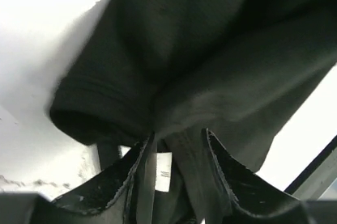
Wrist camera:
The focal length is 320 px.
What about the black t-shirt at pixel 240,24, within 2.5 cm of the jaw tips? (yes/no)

No

